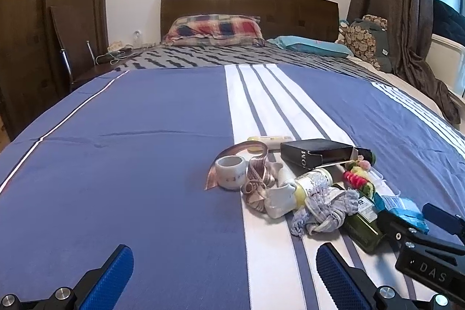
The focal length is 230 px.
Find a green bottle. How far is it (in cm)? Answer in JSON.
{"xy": [363, 228], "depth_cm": 17.8}
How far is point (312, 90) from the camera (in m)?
0.54
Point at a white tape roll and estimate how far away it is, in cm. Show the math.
Position in the image: (231, 168)
Opposite edges: (215, 172), (247, 173)
Span in the image = √((247 − 215)² + (173 − 172)²) = 32 px
Physical span ≈ 3.4 cm
Distance = focal length × physical span ÷ span in the image = 230 × 3.4 ÷ 32 = 24.4 cm
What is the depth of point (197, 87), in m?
0.54
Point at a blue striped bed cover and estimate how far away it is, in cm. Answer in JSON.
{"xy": [134, 166], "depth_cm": 28.2}
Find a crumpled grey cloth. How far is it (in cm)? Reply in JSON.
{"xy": [325, 214], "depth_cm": 18.8}
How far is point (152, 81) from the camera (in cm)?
60.7
